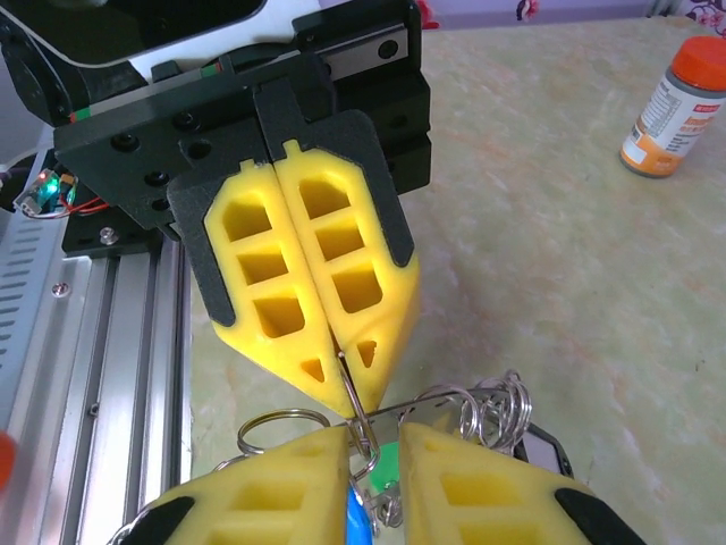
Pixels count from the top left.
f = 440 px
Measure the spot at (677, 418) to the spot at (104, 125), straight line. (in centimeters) approx. 33.3cm
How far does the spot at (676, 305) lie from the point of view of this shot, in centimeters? approx. 32.5cm
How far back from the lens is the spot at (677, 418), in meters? approx. 0.273m
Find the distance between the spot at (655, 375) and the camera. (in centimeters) approx. 29.1cm
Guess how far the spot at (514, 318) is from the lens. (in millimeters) approx. 313mm
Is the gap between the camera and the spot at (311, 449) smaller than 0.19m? yep
